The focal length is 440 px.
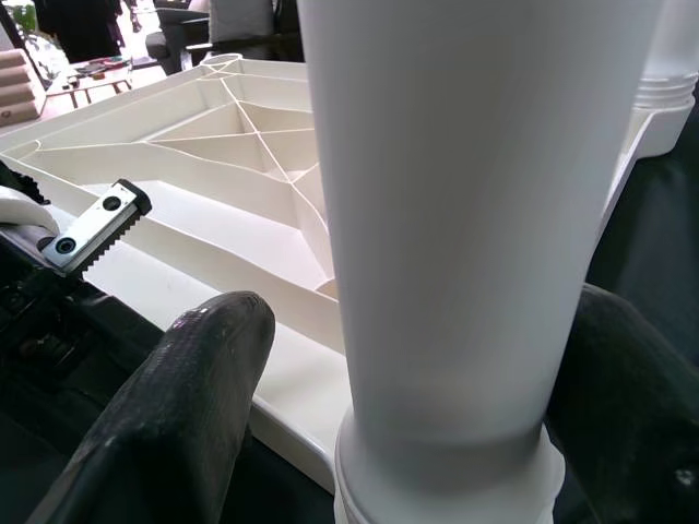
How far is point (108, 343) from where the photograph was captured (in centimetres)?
15.1

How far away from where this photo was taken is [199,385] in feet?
0.204

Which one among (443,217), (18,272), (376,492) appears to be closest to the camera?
(443,217)

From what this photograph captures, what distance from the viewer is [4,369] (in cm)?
14.2

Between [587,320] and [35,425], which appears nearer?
[587,320]

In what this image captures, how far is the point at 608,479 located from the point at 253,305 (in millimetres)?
67

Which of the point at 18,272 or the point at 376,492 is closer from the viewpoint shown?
the point at 376,492

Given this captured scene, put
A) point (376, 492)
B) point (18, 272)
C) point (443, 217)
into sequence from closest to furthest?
point (443, 217) < point (376, 492) < point (18, 272)

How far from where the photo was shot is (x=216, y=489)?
0.207 feet

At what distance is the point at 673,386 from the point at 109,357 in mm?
160

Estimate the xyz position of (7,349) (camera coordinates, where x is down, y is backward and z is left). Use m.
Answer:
(0.029, -0.136, 0.106)

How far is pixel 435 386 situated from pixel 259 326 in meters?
0.039

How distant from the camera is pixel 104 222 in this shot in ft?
0.497

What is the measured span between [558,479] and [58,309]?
0.150 m

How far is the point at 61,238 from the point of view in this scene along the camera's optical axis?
142 millimetres

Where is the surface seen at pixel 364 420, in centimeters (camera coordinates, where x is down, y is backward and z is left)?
(2.7, -7.2, -0.2)

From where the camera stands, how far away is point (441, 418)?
6.5 centimetres

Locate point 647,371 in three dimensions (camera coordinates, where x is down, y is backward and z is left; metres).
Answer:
(0.016, -0.062, -0.042)

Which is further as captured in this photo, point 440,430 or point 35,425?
point 35,425

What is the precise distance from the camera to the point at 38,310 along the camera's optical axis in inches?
5.40

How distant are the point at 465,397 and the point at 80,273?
0.134 m

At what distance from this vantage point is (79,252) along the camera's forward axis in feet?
0.465

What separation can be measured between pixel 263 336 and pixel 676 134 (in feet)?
1.054
